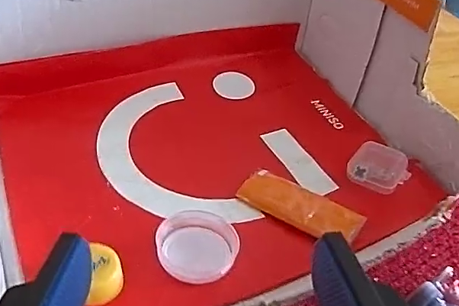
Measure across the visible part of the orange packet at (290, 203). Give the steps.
Physical size ≈ 7.3 cm
Edges: (245, 181), (356, 235)
Size in the image = √((356 − 245)² + (235 − 181)²) = 123 px
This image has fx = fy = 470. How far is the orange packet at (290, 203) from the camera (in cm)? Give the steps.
Depth = focal length × physical size / size in the image = 470 × 7.3 / 123 = 27.9 cm
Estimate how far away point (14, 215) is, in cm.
24.3
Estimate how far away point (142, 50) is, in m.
0.349
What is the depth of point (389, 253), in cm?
19.2
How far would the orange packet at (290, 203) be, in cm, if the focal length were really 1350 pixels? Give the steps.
Depth = focal length × physical size / size in the image = 1350 × 7.3 / 123 = 80.1 cm
